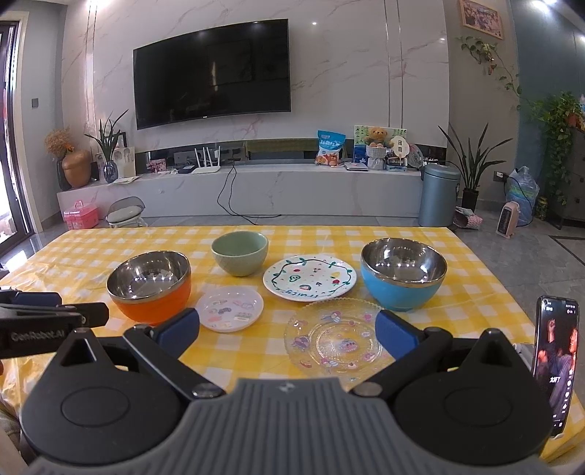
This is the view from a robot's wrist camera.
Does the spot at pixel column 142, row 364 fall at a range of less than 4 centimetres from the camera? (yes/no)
no
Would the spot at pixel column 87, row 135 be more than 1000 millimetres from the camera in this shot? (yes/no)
yes
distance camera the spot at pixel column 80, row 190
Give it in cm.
191.4 centimetres
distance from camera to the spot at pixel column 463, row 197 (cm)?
172.5 centimetres
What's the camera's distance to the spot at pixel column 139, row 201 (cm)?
148.7 centimetres
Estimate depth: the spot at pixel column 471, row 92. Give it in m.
1.550 metres
